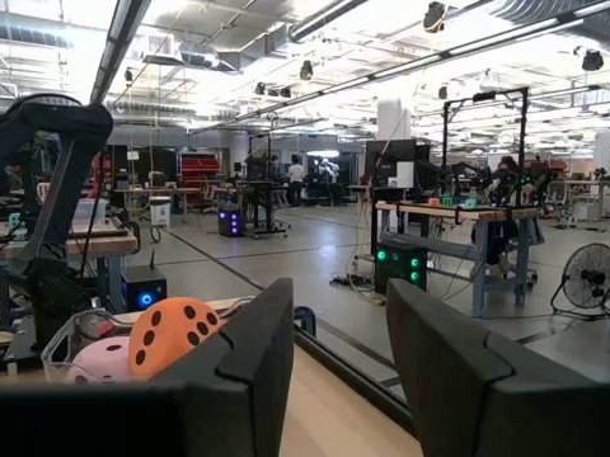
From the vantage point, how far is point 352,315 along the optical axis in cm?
324.9

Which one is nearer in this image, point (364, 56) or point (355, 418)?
point (355, 418)

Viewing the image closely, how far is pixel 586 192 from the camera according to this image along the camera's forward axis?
16.918ft

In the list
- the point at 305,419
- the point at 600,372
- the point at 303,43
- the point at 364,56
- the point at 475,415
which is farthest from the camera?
the point at 364,56

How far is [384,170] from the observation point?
11.709 feet

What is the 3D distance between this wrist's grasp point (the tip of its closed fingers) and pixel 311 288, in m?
3.793

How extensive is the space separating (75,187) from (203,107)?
18.181ft

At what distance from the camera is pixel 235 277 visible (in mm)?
4141

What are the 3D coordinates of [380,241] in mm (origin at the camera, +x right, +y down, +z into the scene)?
(686, 120, 3755)

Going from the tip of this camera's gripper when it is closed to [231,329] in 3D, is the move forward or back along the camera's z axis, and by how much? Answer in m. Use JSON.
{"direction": "back", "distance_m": 0.034}

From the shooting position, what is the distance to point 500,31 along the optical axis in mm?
4253

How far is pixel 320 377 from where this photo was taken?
0.583 meters

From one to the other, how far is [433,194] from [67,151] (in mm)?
3203

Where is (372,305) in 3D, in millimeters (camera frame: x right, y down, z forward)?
(571, 646, 3477)

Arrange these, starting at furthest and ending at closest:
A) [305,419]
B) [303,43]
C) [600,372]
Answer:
1. [303,43]
2. [600,372]
3. [305,419]

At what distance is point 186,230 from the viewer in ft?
20.931

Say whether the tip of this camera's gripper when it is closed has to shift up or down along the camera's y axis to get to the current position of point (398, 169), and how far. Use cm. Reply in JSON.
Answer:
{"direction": "up", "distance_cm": 52.0}

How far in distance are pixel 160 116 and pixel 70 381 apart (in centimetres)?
582.7

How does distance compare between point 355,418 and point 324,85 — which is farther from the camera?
point 324,85

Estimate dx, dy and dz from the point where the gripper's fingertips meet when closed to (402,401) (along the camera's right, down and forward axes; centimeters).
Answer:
(10.7, 19.3, 39.2)

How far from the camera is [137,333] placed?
1.489ft

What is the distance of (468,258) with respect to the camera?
10.392 ft

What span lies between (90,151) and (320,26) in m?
4.033

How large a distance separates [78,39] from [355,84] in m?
3.235

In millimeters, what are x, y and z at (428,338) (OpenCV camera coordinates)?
(24, 21, 79)

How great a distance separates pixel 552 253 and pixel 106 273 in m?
4.673
